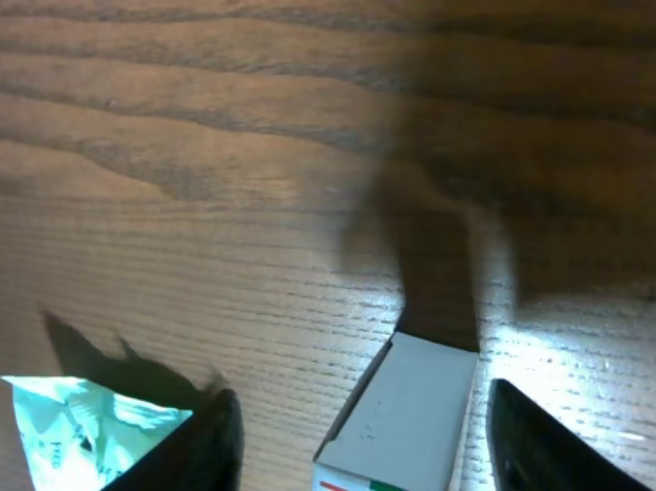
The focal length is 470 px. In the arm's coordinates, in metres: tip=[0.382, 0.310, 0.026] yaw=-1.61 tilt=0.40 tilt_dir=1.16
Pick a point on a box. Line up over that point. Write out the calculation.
Box: at (384, 455)
Going straight down, the gripper lands at: (353, 426)
Offset right in the image ≈ 0.010 m
Offset up in the image ≈ 0.003 m
Image right, in the arm's axes = (cos(yaw), sin(yaw)) = (cos(-1.61), sin(-1.61)) = (-0.039, -0.999)
Image up, in the arm's axes = (-sin(yaw), cos(yaw)) = (0.999, -0.039)
Move = offset right × image right + offset up × image up = 0.010 × (-0.039, -0.999) + 0.003 × (0.999, -0.039) = (0.003, -0.010) m
Target = tip + move = (0.382, 0.310) + (0.003, -0.010) = (0.385, 0.300) m
Length of the move = √(0.003² + (-0.010)²) = 0.010 m
Lined up before moving (within 0.02 m)? 0.010 < 0.02, so yes
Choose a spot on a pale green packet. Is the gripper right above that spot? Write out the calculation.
Pale green packet: at (92, 428)
Going straight down, the gripper lands at: (353, 426)
Offset right in the image ≈ -0.102 m
Offset up in the image ≈ -0.040 m
Image right, in the arm's axes = (cos(yaw), sin(yaw)) = (cos(-1.61), sin(-1.61)) = (-0.039, -0.999)
Image up, in the arm's axes = (-sin(yaw), cos(yaw)) = (0.999, -0.039)
Move = offset right × image right + offset up × image up = -0.102 × (-0.039, -0.999) + (-0.040) × (0.999, -0.039) = (-0.036, 0.103) m
Target = tip + move = (0.382, 0.310) + (-0.036, 0.103) = (0.346, 0.413) m
Length of the move = √((-0.036)² + 0.103²) = 0.109 m
Lined up (within 0.02 m)? 0.109 ≥ 0.02, so no
